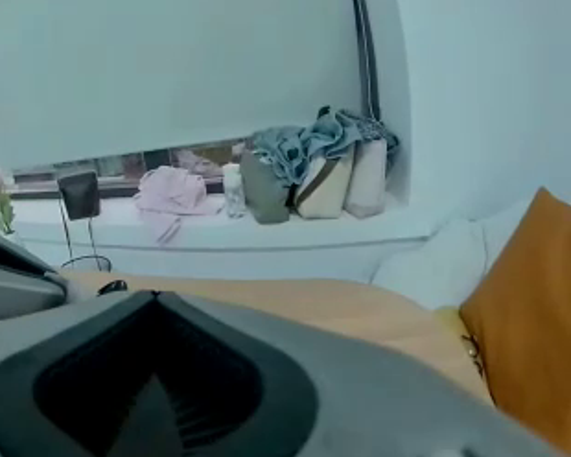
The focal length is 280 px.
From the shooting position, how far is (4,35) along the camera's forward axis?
0.579m

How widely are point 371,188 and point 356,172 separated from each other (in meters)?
0.061

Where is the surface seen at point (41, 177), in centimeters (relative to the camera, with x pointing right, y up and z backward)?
(-106.4, 18.3, -90.3)

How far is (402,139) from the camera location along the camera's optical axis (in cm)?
82.0

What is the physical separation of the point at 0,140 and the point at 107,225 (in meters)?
0.793

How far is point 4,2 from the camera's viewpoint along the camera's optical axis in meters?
0.508

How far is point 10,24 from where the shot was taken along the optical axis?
56.4cm

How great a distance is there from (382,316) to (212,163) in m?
0.794

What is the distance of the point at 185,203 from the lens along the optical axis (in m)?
0.914

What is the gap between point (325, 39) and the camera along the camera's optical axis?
33.70 inches

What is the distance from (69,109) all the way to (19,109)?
0.950 ft

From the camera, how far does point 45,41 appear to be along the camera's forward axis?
25.56 inches

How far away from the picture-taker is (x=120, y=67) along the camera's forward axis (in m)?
0.773

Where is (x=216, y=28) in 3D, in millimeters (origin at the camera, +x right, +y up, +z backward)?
(-185, 675, -782)

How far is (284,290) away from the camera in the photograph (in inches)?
20.50

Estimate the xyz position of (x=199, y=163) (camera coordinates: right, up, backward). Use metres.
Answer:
(-0.314, 0.244, -1.009)

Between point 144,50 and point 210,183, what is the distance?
56.6 centimetres

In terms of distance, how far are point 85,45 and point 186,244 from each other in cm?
86.2
